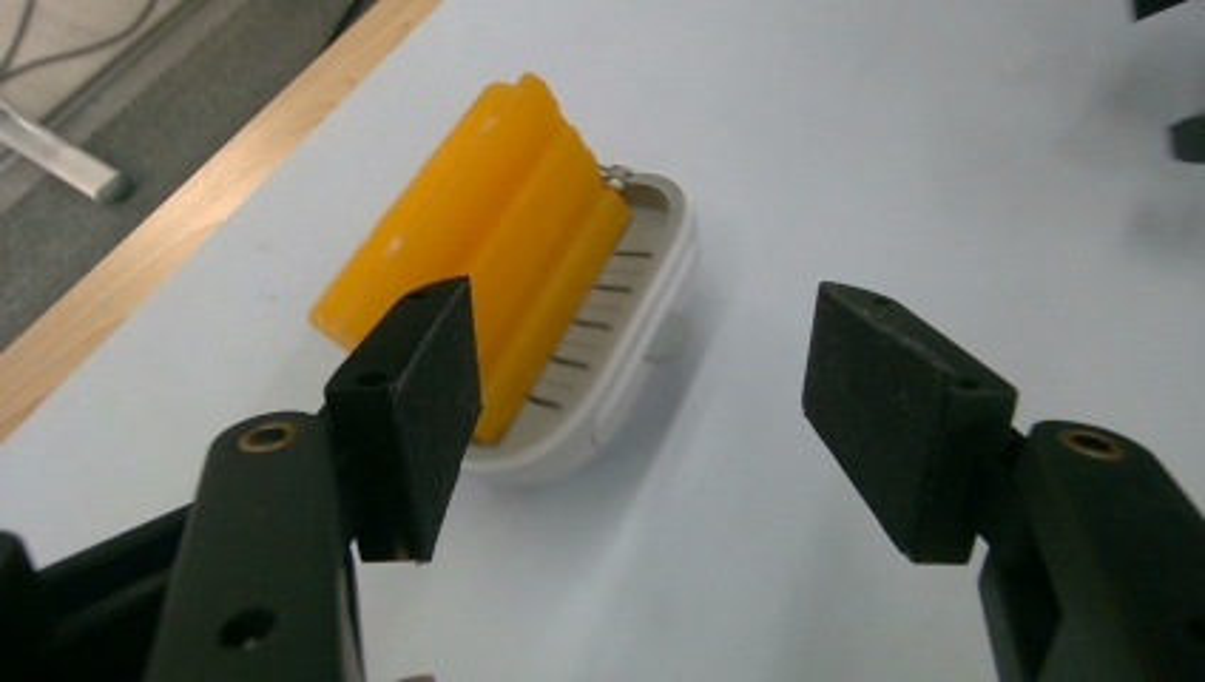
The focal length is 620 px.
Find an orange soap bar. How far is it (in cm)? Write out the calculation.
Position in the image: (507, 217)
Opposite edges: (407, 188), (574, 307)
Size in the image = √((574 − 407)² + (307 − 188)²) = 205 px
True size ≈ 6.9 cm
Distance from the camera = focal length × true size ÷ size in the image = 620 × 6.9 ÷ 205 = 20.9 cm
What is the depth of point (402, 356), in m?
0.083
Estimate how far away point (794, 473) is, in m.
0.233
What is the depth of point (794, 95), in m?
0.314
